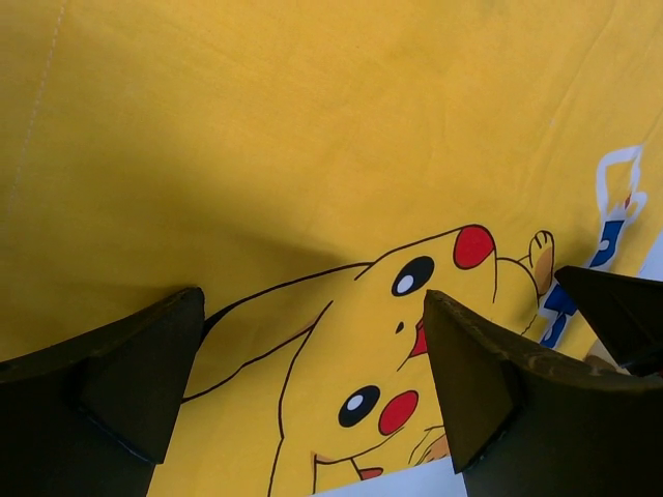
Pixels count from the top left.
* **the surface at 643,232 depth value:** 0.379 m.
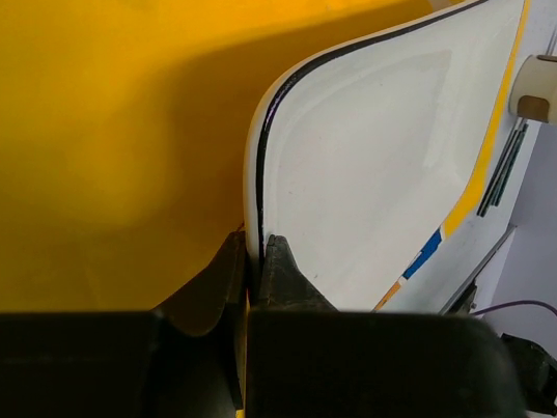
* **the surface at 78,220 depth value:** 0.130 m.
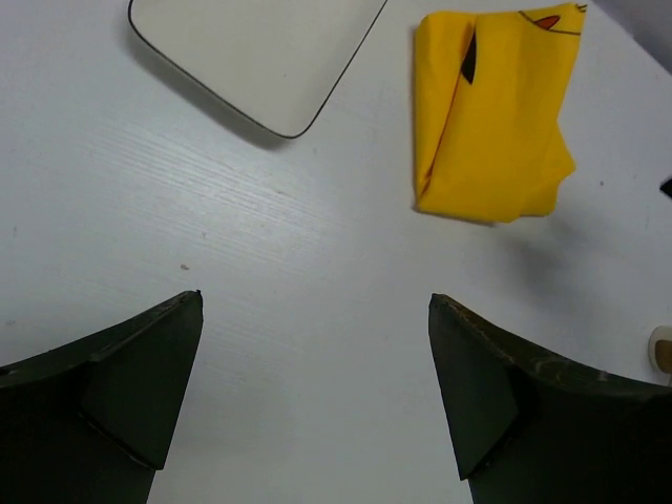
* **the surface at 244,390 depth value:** 0.346 m.
